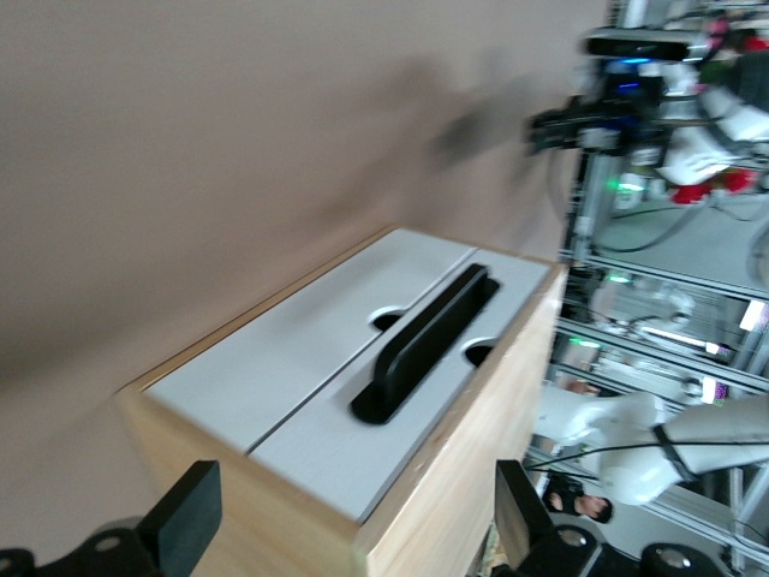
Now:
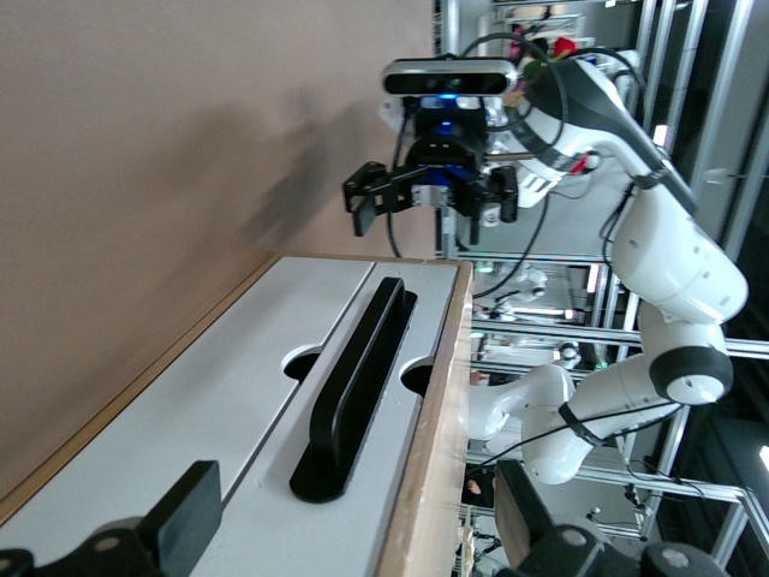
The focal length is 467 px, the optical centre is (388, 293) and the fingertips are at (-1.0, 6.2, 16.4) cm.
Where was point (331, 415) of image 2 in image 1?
[389, 362]
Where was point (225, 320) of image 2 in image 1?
[335, 272]
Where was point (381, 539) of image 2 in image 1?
[404, 463]
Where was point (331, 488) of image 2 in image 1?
[378, 417]
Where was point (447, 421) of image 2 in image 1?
[496, 396]
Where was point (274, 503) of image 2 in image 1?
[336, 414]
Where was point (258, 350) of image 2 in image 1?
[354, 302]
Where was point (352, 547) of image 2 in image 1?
[381, 461]
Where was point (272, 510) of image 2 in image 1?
[333, 419]
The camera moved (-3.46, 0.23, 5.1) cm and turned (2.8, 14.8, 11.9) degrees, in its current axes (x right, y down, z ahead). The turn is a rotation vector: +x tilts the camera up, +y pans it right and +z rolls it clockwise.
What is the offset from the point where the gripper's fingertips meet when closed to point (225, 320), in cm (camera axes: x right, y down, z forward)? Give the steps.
In image 1: (335, 272)
Lens distortion: small, but the parallax is too slight for a reliable depth
Estimated depth ≈ 39.8 cm
Right of the camera = (x - centre x) * depth / focal length = (225 - 388) * 39.8 / 467 = -13.9 cm
Down from the camera = (y - centre y) * depth / focal length = (320 - 293) * 39.8 / 467 = 2.3 cm
From the fingertips = (right, down, depth) - fingertips = (-13.9, 2.3, 39.8) - (-1.0, 6.2, 16.4) = (-12.9, -3.9, 23.4) cm
Between the fingers? no
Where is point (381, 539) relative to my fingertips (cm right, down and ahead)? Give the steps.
In image 1: (404, 463)
Lens distortion: small
With the camera's turn undone = (404, 463) rotated by (-2.8, -14.8, -11.9) degrees = (321, 498)
Disparity in x = 321 - 381 = -60 px
Pixels from centre = 321 - 388 = -67 px
Depth = (focal length * move right - pixels from centre * move ahead) / disparity = (467 * (-3.46) - (-67) * 5.1) / (-60) = (-1615.82 - (-341.7)) / (-60) = -1274.12 / (-60) = 21.2 cm
Right of the camera = (x - centre x) * depth / focal length = (381 - 388) * 21.2 / 467 = -0.3 cm
Down from the camera = (y - centre y) * depth / focal length = (539 - 293) * 21.2 / 467 = 11.2 cm
From the fingertips = (right, down, depth) - fingertips = (-0.3, 11.2, 21.2) - (-1.0, 6.2, 16.4) = (0.7, 5.0, 4.8) cm
Between the fingers? no
